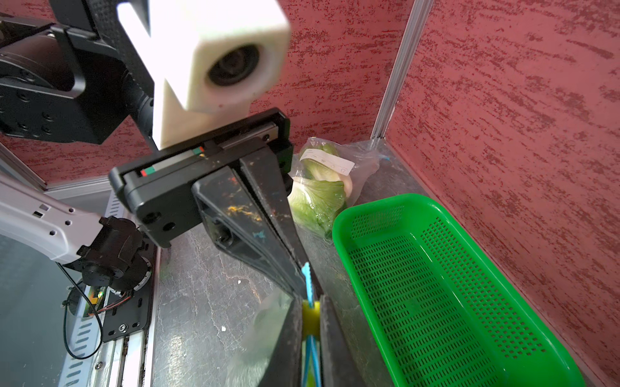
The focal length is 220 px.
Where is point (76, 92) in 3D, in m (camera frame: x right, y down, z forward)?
(-0.147, -0.058, 0.138)

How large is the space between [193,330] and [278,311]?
152mm

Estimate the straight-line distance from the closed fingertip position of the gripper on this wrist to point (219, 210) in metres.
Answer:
0.059

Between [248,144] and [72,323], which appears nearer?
[248,144]

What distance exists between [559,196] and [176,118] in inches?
23.80

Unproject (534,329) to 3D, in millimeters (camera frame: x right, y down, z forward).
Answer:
(362, 208, 344)

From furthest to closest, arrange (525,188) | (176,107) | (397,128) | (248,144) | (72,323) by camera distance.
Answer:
(397,128), (525,188), (72,323), (248,144), (176,107)

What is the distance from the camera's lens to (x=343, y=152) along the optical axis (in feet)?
1.919

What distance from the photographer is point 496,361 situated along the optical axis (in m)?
0.385

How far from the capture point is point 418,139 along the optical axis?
68.0 cm

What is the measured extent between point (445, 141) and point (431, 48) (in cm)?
23.3

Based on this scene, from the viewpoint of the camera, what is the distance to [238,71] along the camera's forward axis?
0.238ft

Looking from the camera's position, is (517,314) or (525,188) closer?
(517,314)

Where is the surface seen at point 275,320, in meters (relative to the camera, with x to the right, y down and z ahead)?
(-0.057, 0.230, 0.411)

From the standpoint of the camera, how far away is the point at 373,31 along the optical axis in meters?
0.580

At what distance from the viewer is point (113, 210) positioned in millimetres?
537

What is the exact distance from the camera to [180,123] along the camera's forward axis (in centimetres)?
10.5

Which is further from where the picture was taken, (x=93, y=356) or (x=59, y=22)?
(x=93, y=356)

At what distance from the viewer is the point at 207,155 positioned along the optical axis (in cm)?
11.5

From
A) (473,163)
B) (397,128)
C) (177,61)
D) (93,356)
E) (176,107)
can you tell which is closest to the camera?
(177,61)

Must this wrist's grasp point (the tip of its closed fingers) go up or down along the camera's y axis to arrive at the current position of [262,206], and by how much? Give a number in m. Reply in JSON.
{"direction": "up", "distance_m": 0.042}

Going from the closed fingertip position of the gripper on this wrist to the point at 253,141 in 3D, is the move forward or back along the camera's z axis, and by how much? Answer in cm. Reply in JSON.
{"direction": "forward", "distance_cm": 3.2}

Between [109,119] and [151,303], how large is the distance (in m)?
0.381

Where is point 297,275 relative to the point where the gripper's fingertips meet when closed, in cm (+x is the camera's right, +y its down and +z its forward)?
(-0.5, -1.1, 1.1)

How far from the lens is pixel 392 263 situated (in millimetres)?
487

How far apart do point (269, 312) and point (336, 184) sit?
0.916 feet

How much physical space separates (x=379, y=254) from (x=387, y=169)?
29.3 centimetres
